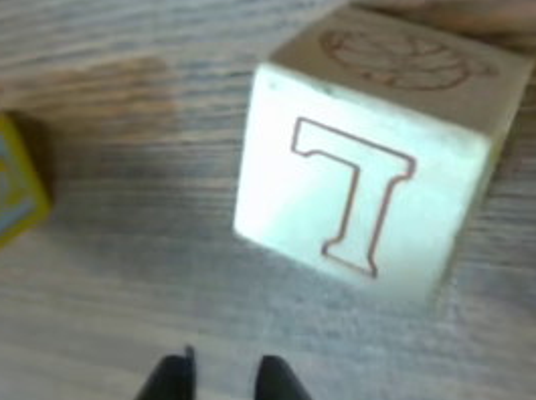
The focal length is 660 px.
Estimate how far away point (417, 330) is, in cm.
12.8
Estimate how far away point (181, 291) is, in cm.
16.2
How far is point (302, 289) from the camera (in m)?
0.140
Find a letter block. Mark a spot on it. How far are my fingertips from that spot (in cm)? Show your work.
Where the fingertips would meet: pixel (223, 386), depth: about 9.5 cm
Letter block: pixel (385, 95), depth: about 8.1 cm
Ahead = object depth - fingertip depth = 8.1 - 9.5 = -1.4 cm
Right of the fingertips: about 2.0 cm
Down from the fingertips: about -4.1 cm
Total distance = sqrt(ahead^2 + right^2 + down^2) = sqrt((-1.4)^2 + 2.0^2 + (-4.1)^2) = 4.8 cm
